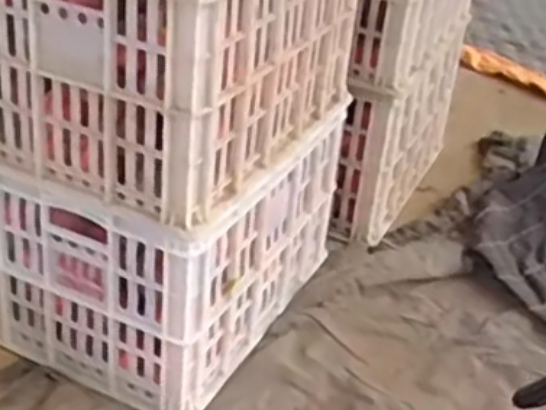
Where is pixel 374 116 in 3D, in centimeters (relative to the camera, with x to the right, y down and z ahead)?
(16.2, -14.2, 139.6)

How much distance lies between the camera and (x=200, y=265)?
1.039m

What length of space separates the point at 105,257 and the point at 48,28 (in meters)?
0.292

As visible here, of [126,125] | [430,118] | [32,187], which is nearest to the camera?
[126,125]

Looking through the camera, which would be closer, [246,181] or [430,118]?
[246,181]

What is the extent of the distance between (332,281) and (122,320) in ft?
1.328

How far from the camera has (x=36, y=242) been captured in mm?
1111

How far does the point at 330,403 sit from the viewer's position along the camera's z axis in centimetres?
119.0

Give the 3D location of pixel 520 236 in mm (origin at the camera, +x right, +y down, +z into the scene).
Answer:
(421, 53, 1507)

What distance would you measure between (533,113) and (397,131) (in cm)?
77.1

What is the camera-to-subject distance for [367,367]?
1.259 m

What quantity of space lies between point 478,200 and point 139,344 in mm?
783

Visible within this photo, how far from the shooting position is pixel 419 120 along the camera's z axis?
1.557m

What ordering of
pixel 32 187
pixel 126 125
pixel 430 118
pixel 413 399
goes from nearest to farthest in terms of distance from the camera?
1. pixel 126 125
2. pixel 32 187
3. pixel 413 399
4. pixel 430 118

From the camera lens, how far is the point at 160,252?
1.019 meters

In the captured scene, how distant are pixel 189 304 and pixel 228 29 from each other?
344 mm

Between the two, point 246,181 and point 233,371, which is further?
point 233,371

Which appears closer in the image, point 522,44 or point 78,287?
point 78,287

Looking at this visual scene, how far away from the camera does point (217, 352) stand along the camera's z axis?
1.194m

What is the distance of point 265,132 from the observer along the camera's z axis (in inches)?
43.17

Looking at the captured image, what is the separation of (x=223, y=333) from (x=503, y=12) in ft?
5.301

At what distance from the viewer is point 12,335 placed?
1.223 meters

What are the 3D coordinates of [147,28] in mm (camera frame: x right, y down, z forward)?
(-130, -182, 880)
